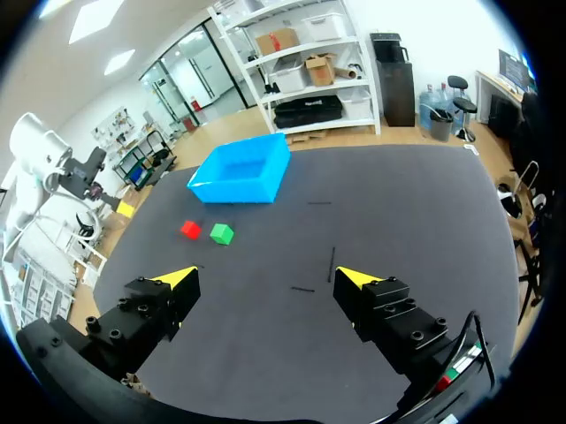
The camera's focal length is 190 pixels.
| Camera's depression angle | 47° |
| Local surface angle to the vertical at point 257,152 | 5° |
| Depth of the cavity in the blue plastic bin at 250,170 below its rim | 7.1 centimetres |
